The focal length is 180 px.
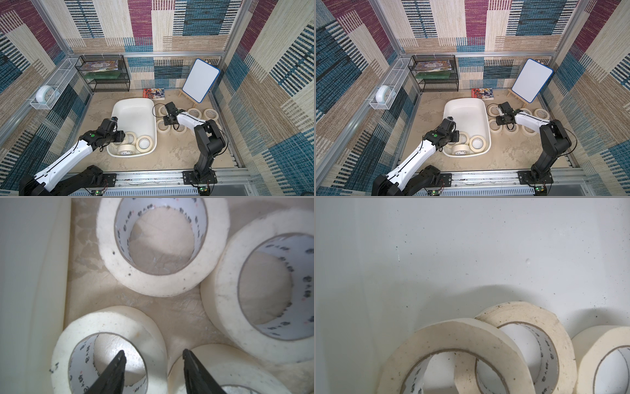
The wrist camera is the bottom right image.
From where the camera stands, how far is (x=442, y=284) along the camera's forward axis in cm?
19.8

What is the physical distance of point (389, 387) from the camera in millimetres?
131

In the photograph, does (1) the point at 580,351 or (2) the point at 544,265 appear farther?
(2) the point at 544,265

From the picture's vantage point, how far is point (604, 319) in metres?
0.199

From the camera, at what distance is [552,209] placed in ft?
0.688

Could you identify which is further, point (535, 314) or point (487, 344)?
point (535, 314)

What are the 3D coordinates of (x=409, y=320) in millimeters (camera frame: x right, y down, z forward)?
(-62, 24, 193)

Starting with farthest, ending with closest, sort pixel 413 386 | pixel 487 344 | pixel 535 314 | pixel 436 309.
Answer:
1. pixel 436 309
2. pixel 535 314
3. pixel 413 386
4. pixel 487 344

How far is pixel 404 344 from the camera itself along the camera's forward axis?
0.129m

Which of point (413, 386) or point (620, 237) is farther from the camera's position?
point (620, 237)

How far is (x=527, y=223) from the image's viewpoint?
0.678 ft

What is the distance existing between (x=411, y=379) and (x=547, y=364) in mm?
128

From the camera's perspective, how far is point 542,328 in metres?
0.164

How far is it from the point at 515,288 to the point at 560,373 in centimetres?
9.3

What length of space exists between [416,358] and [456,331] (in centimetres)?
3.3

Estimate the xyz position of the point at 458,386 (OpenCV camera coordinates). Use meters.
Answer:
(-0.012, 0.074, 0.156)

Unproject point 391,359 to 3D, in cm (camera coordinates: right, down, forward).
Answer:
(-5.4, 4.1, 13.0)

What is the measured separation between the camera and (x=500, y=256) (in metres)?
0.202

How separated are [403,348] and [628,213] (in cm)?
28.6

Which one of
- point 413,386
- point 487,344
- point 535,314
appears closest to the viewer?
point 487,344

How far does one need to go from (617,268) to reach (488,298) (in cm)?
16.2

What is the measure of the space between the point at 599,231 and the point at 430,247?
19.6cm

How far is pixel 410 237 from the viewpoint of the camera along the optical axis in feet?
0.662
